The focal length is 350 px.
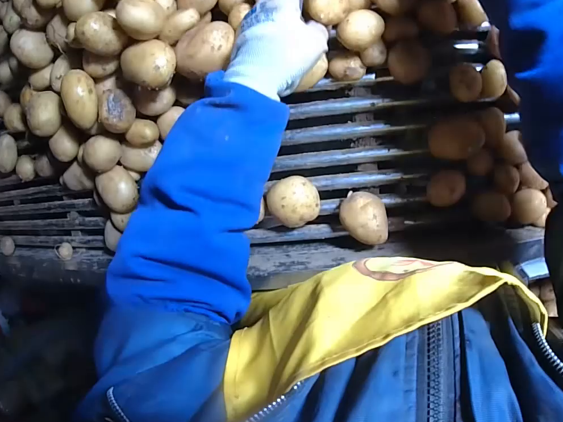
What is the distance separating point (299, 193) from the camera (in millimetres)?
399

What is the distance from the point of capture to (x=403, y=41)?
0.339m

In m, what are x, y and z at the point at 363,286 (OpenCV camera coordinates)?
(0.051, 0.048, 0.212)

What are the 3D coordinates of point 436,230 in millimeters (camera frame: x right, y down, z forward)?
(201, 29, 426)

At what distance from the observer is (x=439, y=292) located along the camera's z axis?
0.177 meters

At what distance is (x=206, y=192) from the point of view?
0.265m

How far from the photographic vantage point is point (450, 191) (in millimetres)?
367

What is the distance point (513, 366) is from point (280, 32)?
0.289 meters

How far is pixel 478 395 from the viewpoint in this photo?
114 millimetres

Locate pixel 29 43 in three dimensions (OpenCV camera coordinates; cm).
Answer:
(-33.3, -19.5, 32.2)

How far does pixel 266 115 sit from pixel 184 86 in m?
0.185

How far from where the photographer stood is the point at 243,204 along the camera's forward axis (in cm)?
28.9

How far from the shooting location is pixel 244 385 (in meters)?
0.182

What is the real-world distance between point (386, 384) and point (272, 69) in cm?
24.6

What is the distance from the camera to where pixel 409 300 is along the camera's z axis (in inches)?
7.08

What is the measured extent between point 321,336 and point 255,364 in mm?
53
